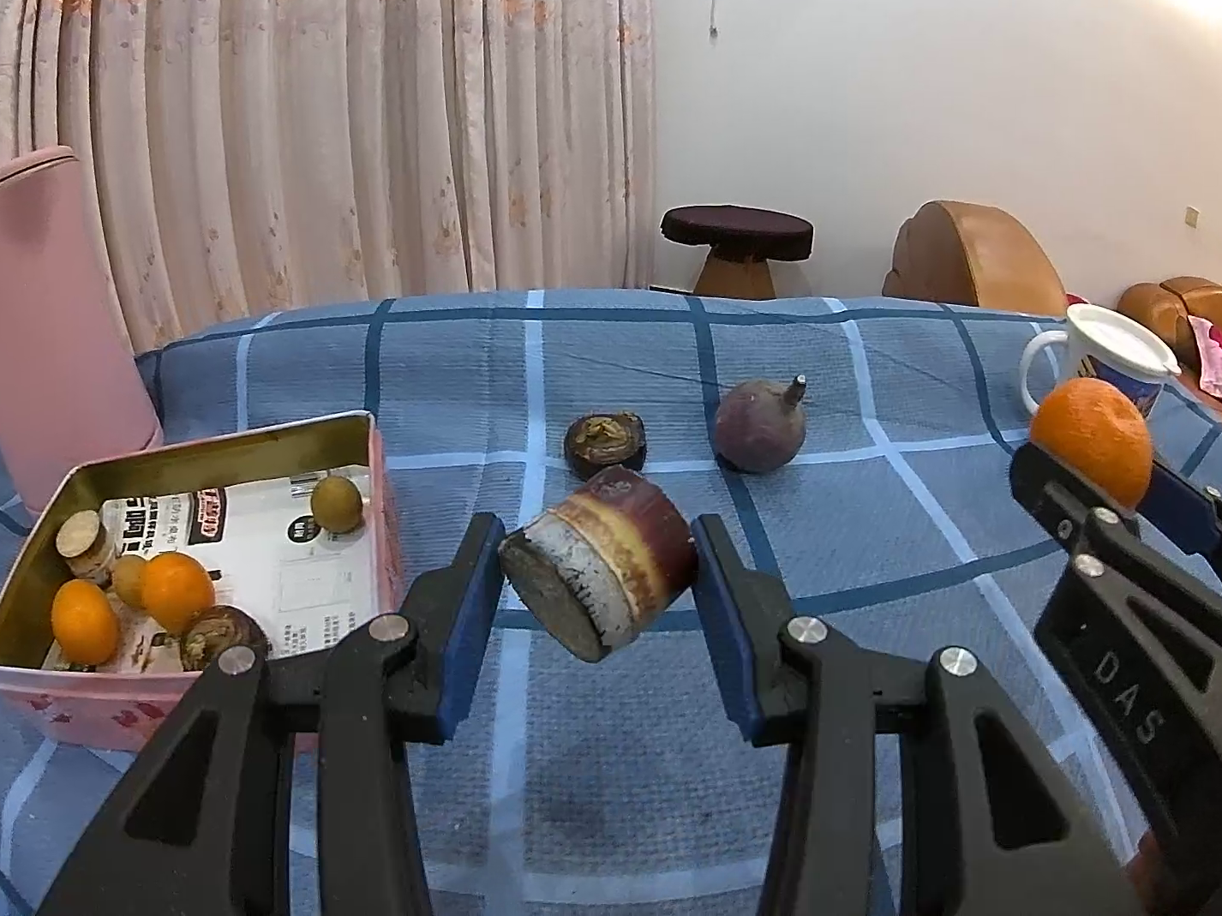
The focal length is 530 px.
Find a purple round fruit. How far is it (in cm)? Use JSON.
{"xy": [761, 426], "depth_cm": 25.5}
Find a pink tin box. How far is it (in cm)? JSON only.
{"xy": [183, 463], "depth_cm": 21.8}
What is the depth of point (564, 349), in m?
0.317
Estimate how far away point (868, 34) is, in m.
1.687
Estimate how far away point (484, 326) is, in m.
0.322
